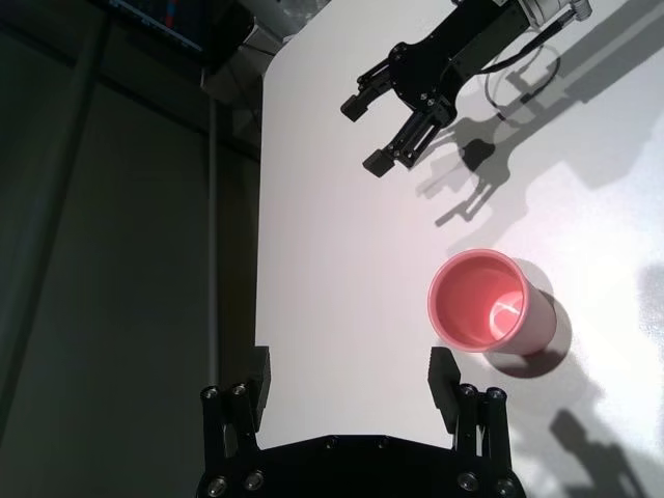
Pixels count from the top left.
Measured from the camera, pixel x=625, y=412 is 9.9 inches away.
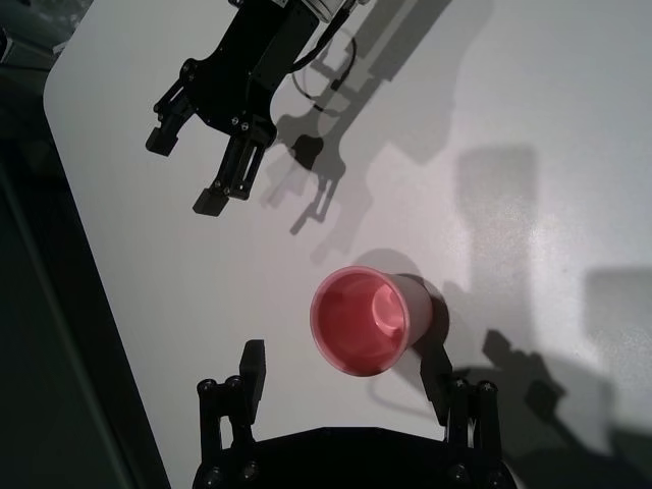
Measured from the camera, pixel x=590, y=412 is 9.7 inches away.
